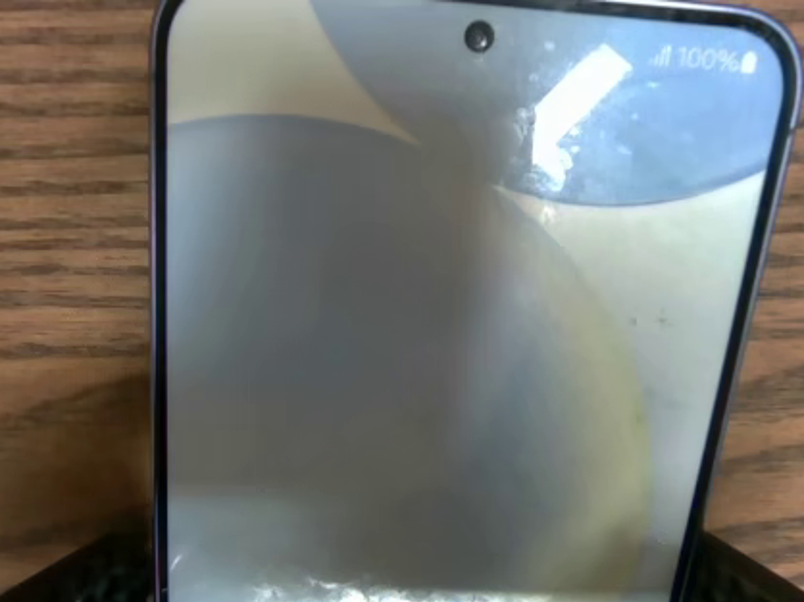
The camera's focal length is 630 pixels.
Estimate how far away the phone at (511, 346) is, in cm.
8.0
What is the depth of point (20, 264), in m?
0.086
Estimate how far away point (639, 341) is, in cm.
7.9
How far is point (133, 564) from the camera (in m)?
0.095
